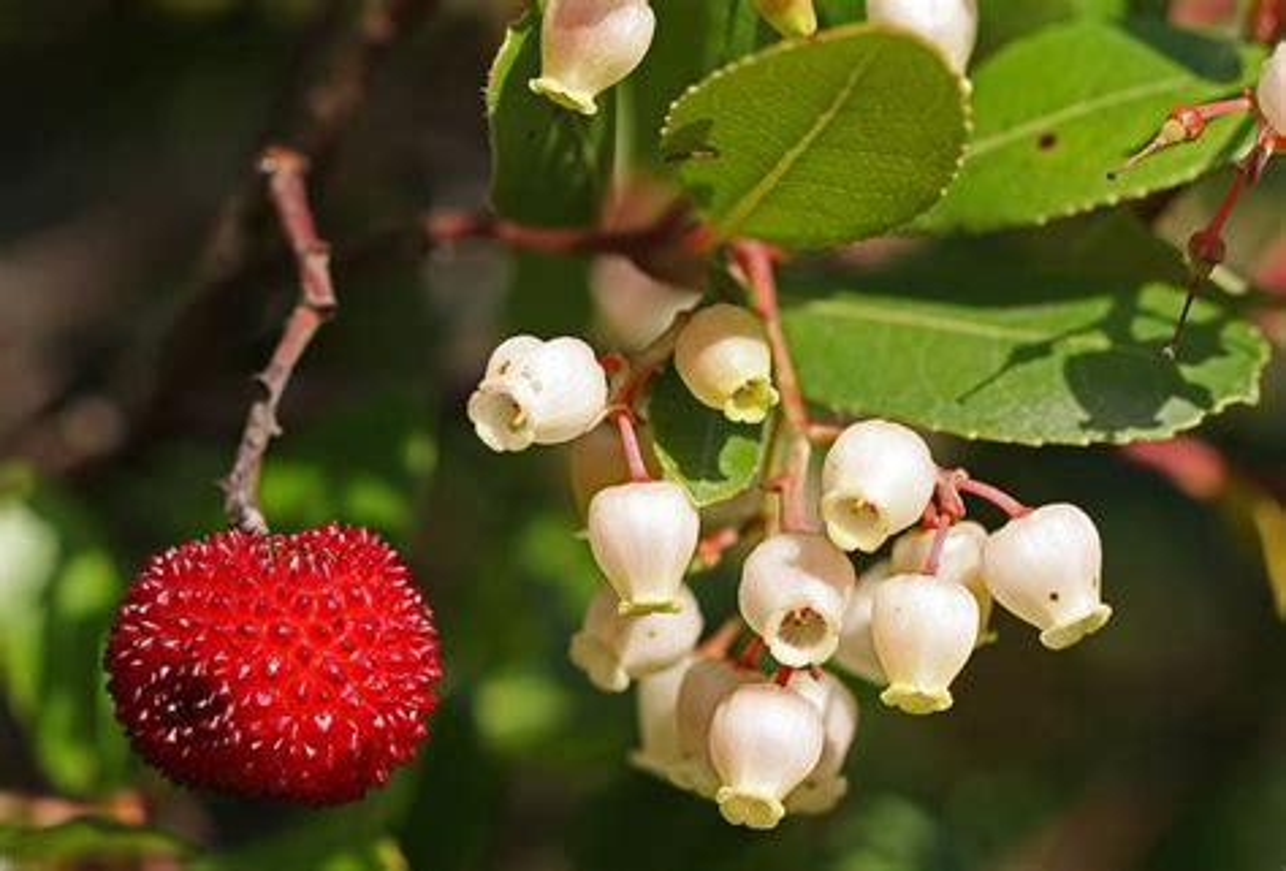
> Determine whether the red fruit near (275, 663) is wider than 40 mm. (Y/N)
N
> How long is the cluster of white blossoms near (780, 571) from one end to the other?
39 mm
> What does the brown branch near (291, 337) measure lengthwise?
25 mm
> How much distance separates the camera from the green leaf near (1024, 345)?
236 mm
